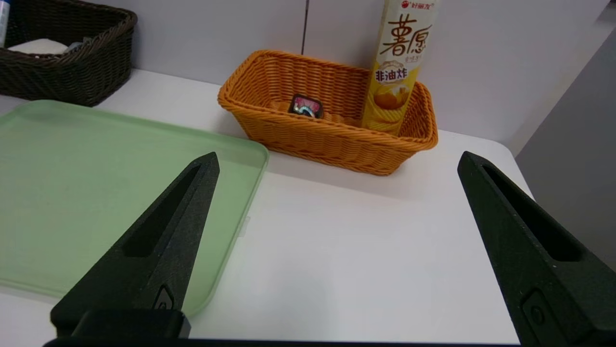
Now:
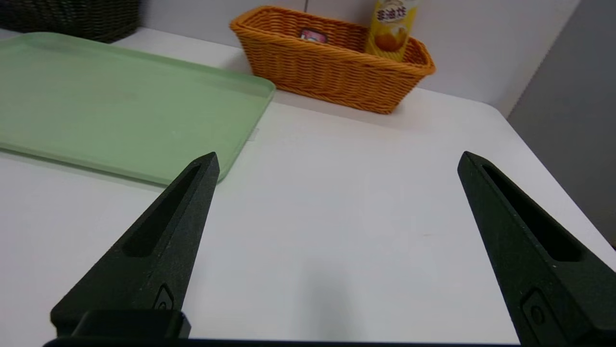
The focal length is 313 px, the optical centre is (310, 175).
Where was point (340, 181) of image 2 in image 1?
[331, 287]
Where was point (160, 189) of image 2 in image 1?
hidden
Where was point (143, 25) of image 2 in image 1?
[137, 66]
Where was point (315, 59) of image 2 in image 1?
[308, 132]
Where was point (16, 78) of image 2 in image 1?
[11, 171]
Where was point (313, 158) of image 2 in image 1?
[304, 255]
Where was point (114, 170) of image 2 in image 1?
hidden
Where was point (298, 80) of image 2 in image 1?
[293, 145]
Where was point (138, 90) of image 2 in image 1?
[130, 173]
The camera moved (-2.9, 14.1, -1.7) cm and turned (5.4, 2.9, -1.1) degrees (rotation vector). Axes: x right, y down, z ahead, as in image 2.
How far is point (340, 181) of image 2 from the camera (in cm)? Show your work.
Match in image 1: (331, 287)
Lens distortion: small
Corrected for the turn = (331, 287) rotated by (-5.4, -2.9, 1.1) degrees = (313, 322)
Parallax in y = 322 - 181 = 141 px
Pixels from centre = 322 - 175 = 147 px
Depth = (focal length * move down - pixels from centre * move ahead) / parallax = (313 * 14.1 - 147 * (-1.7)) / 141 = (4413.3 - (-249.9)) / 141 = 4663.2 / 141 = 33.1 cm
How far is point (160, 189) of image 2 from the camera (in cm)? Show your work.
Match in image 1: hidden, so can't triangulate
Estimated depth: about 27.7 cm
